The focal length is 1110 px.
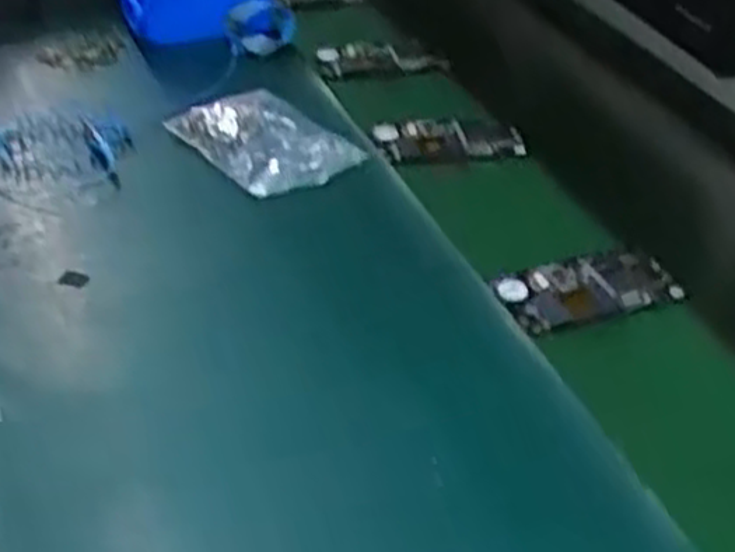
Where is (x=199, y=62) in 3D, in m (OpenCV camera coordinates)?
(-0.153, -0.194, 1.004)

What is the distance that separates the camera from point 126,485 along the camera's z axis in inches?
25.65

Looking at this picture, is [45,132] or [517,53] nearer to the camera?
[45,132]

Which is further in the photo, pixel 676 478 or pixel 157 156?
pixel 157 156

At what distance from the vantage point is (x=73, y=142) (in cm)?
85.2

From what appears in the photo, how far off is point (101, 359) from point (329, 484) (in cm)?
16.4

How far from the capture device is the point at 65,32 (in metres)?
0.94

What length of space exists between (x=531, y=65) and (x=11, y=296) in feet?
2.54

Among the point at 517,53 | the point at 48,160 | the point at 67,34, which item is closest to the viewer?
the point at 48,160

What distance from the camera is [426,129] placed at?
90.9 cm

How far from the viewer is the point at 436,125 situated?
0.92 m

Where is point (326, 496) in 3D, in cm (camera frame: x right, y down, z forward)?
(-2.4, 13.1, 65.6)

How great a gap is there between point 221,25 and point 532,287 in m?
0.38

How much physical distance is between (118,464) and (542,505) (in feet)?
0.82

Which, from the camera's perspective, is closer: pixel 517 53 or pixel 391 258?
pixel 391 258

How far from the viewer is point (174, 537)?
645mm

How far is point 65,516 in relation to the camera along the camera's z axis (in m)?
0.63

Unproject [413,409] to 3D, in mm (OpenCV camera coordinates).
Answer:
(28, 82, 675)

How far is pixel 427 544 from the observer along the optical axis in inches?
25.29

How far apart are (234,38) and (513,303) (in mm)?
391

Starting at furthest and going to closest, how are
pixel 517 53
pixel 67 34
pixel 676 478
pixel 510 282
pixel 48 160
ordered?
1. pixel 517 53
2. pixel 67 34
3. pixel 48 160
4. pixel 510 282
5. pixel 676 478

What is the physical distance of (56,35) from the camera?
945 millimetres
